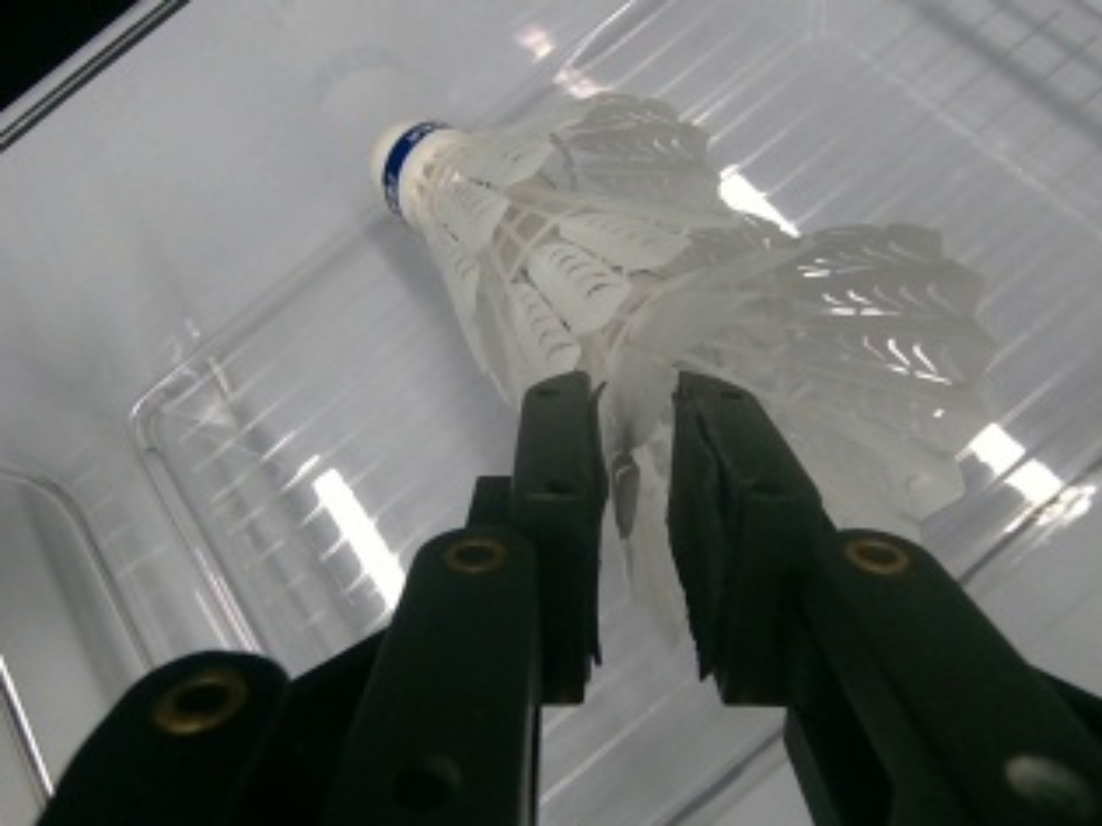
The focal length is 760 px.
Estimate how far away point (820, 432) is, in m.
0.136
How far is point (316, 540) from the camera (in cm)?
18.5
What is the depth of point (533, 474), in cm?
8.2
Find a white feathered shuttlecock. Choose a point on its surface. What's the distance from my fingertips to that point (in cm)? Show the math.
Where the fingertips would meet: at (632, 464), depth: about 11.2 cm
White feathered shuttlecock: at (617, 278), depth: about 12.0 cm
Forward = object depth - fingertip depth = 12.0 - 11.2 = 0.8 cm
Right of the fingertips: about -0.2 cm
Down from the fingertips: about -2.9 cm
Total distance = sqrt(forward^2 + right^2 + down^2) = sqrt(0.8^2 + (-0.2)^2 + (-2.9)^2) = 3.0 cm
